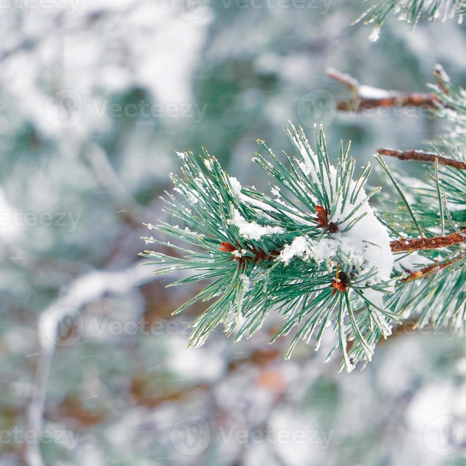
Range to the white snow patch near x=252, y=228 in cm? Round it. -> 32
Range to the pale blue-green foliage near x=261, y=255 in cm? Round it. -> 34
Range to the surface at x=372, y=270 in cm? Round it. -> 33
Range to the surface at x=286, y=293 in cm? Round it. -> 35
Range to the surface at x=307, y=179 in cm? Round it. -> 34
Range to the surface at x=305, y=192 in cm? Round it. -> 34
